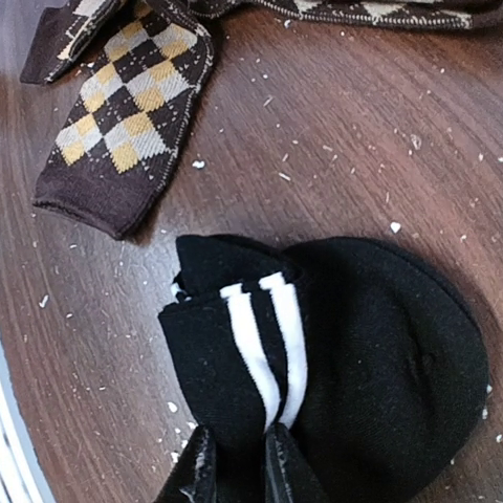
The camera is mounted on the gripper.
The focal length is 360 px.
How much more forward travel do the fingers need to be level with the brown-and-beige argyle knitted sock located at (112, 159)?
Approximately 8.0cm.
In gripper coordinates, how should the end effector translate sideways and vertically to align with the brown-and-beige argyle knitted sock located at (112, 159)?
Left by 5.3cm, up by 6.6cm.
